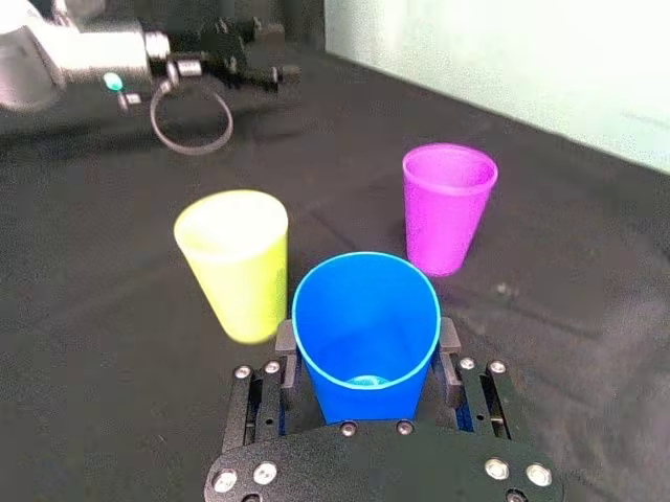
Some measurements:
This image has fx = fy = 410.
(1) How far is point column 306, row 387 away from the blue cup at column 365, row 335? Round it. Answer in a sentence.
Solution: distance from point column 306, row 387 to the blue cup at column 365, row 335 is roughly 6 centimetres
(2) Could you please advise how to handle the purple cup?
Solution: Grip it gently, without squeezing
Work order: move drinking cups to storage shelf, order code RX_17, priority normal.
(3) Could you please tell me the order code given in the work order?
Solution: RX_17
(4) Determine the additional camera distance of point column 142, row 325 over the blue cup at column 365, row 335. Round it. Answer in a sentence.
Solution: Measured from the camera, point column 142, row 325 sits behind the blue cup at column 365, row 335 by 7 centimetres.
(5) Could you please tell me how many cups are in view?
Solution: Three cups
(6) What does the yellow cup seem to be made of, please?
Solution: Plastic, it seems
